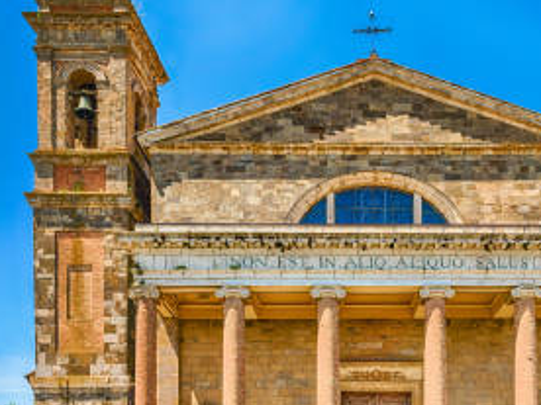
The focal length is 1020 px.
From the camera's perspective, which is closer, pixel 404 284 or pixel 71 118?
pixel 404 284

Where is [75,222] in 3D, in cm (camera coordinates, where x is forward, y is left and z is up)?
(3027, 563, -58)

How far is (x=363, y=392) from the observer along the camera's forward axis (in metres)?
29.8

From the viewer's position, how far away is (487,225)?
1035 inches

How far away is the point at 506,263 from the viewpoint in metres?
25.6

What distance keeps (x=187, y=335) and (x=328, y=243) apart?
6320mm

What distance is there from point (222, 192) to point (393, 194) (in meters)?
4.77

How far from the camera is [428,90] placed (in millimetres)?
28756

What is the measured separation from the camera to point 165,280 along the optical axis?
1030 inches

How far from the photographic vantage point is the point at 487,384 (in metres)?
29.1

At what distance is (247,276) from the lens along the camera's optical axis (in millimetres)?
25974

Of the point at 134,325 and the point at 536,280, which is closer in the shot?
the point at 536,280

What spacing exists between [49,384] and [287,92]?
1062cm

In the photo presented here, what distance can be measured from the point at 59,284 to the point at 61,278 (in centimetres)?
18

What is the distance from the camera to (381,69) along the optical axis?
2893cm

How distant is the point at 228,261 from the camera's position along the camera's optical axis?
26.1 m

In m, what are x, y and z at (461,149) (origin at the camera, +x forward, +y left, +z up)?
(28.35, -5.33, 1.48)

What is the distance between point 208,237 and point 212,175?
328 cm

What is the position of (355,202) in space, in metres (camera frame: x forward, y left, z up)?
(28.76, -2.40, 0.00)

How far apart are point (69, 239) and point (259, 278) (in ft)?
22.9
